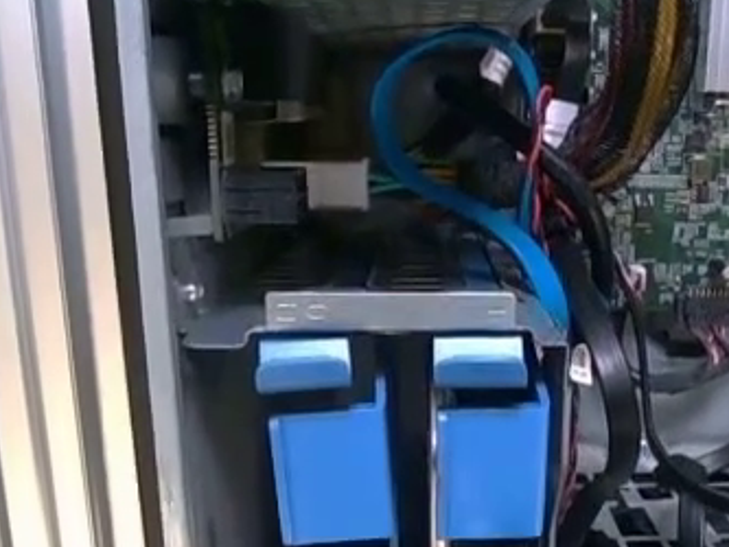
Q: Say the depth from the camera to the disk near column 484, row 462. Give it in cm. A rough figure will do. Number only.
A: 16
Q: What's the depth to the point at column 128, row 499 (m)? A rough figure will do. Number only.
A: 0.33
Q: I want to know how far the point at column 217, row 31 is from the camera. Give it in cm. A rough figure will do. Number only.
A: 16
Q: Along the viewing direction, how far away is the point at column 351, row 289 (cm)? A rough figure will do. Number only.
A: 16
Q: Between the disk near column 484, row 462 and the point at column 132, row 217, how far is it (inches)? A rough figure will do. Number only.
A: 3
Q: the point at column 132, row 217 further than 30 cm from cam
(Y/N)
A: N
